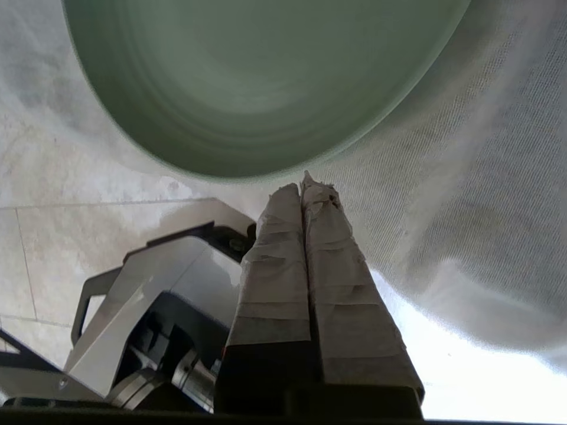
The surface at x=179, y=308 is at a depth of 0.549 meters.
The surface at x=163, y=297 sits deeper in the scene than the surface at x=381, y=64, by 0.420 meters.
The Euclidean distance from the surface at x=234, y=151 to the surface at x=381, y=64 measures 0.073 meters.
Looking through the camera, the surface at x=225, y=156 is about 0.175 meters away.
The 3D distance between the surface at x=163, y=297 and the surface at x=140, y=133 comes to 0.420 meters.
From the lens, the surface at x=99, y=379 is about 0.583 meters away.
The estimated depth of the surface at x=234, y=151 from the camera is 0.174 meters.
